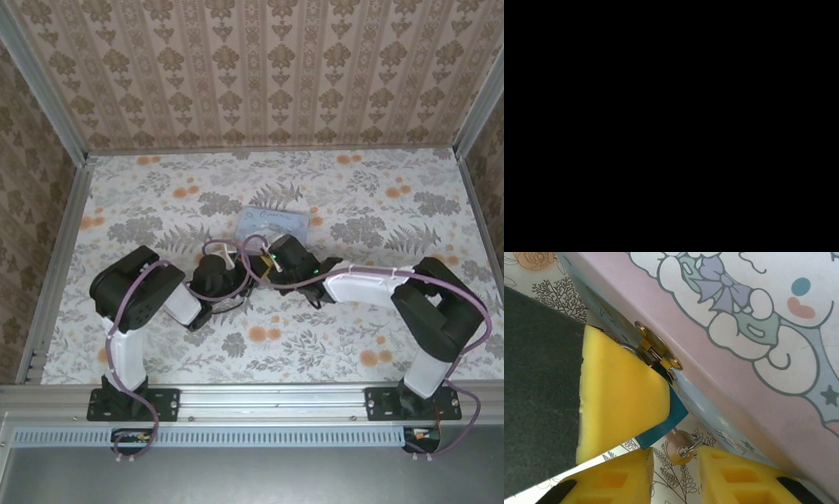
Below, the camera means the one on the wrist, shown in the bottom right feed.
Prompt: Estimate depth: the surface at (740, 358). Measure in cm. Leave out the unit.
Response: 6.2

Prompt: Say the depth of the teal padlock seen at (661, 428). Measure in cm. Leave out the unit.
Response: 7.8

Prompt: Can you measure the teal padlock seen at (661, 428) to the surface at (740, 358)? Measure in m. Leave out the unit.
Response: 0.039

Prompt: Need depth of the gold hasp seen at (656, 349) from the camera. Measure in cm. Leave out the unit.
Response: 7.4

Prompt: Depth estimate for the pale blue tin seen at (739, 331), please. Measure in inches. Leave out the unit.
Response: 2.5

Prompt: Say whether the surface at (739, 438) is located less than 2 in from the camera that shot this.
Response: no

